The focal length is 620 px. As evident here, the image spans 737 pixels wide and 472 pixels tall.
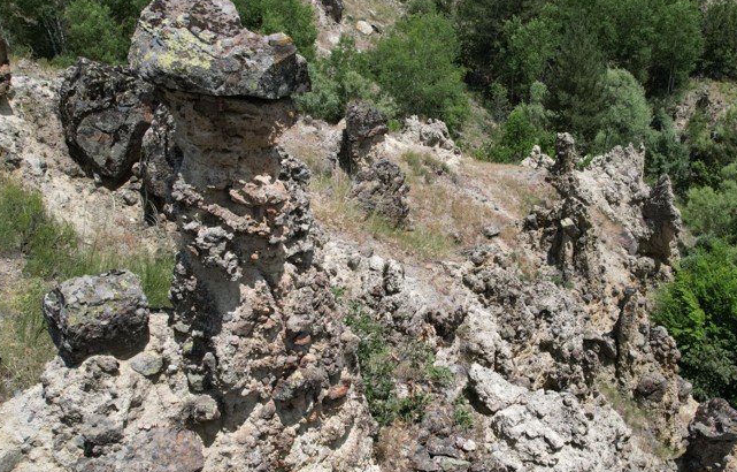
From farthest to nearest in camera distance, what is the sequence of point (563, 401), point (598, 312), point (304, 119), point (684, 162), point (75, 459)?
point (684, 162) → point (304, 119) → point (598, 312) → point (563, 401) → point (75, 459)

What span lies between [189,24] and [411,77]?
3083cm

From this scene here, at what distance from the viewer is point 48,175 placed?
9483mm

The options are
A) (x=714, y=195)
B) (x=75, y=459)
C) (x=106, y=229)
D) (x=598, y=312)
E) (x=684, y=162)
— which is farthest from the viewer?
(x=684, y=162)

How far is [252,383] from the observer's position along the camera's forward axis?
527 centimetres

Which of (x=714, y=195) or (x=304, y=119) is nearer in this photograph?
(x=304, y=119)

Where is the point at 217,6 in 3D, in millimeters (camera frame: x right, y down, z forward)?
(-1069, -1653, 4771)

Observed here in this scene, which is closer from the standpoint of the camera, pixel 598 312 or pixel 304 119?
pixel 598 312

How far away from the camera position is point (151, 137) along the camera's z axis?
9.06 m

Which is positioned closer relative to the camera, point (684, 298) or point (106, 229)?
point (106, 229)

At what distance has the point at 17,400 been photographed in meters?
5.27

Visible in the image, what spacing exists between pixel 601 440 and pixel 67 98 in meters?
8.95

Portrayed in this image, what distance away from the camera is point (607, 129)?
125 ft

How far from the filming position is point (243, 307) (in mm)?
5317

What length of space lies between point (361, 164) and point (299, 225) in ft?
29.6

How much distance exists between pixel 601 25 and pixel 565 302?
42484 millimetres

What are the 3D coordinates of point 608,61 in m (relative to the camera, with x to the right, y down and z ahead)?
(18.69, -13.48, 47.27)

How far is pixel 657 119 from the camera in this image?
4519 cm

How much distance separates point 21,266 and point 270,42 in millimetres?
4525

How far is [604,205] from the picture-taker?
18.3 meters

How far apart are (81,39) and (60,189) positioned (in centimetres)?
1724

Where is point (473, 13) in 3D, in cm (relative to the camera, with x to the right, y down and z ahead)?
(800, -1665, 4719)

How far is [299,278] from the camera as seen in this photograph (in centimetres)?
578
